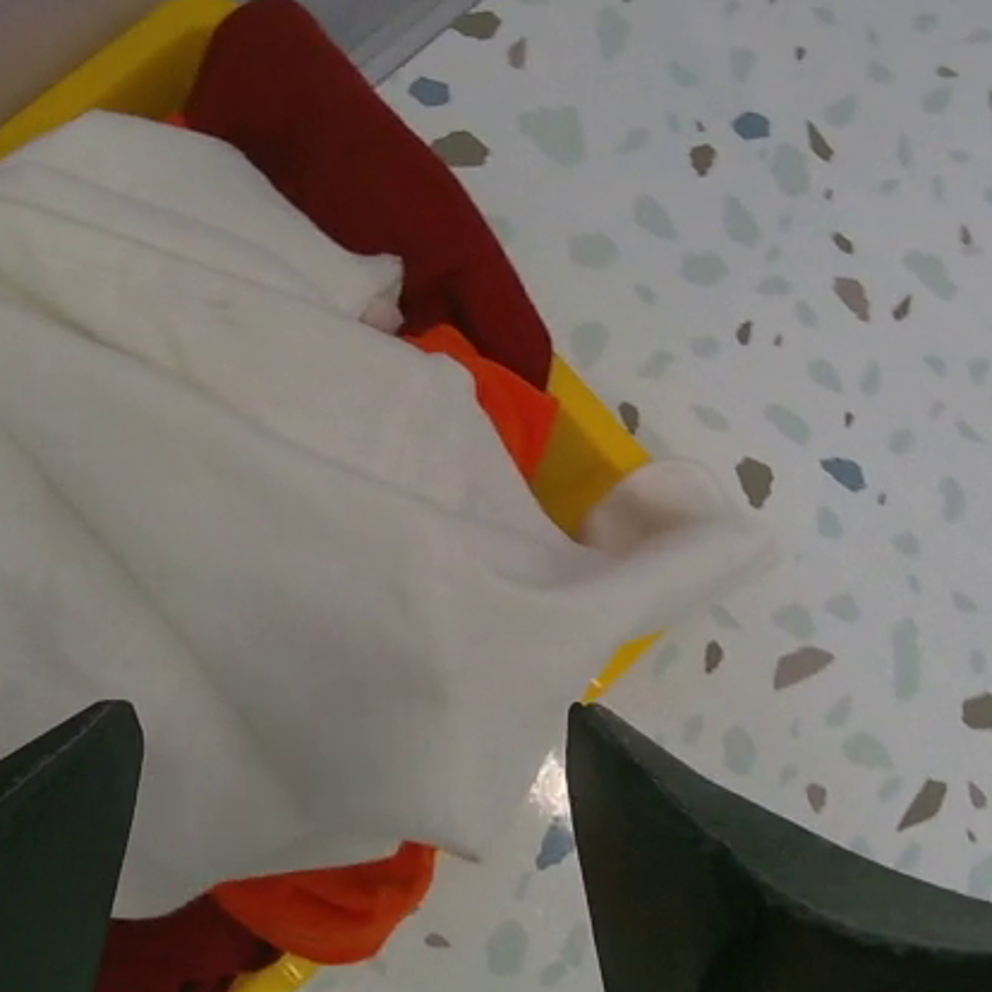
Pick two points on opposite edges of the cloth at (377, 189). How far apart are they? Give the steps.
Physical size ≈ 13.9 cm
Edges: (214, 37), (550, 351)
Size in the image = √((550 − 214)² + (351 − 37)²) = 460 px
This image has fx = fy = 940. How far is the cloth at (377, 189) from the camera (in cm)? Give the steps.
Distance = focal length × physical size / size in the image = 940 × 13.9 / 460 = 28.4 cm
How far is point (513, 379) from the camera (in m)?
0.273
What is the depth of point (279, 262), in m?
0.236
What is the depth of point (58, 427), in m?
0.205
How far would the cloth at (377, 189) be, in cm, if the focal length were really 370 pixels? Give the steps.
Distance = focal length × physical size / size in the image = 370 × 13.9 / 460 = 11.2 cm
